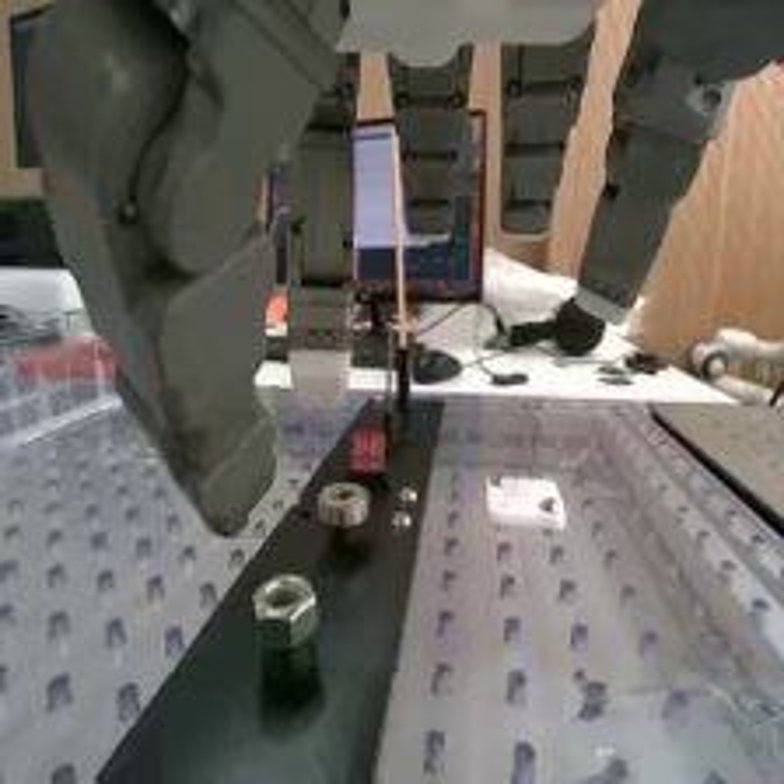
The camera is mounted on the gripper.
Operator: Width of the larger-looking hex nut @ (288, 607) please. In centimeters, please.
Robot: 1.8 cm.
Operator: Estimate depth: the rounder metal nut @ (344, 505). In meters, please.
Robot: 0.210 m.
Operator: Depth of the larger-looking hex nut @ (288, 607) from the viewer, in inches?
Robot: 5.8 in.
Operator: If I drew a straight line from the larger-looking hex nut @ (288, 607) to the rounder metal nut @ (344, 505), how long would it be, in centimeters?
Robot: 6.3 cm.
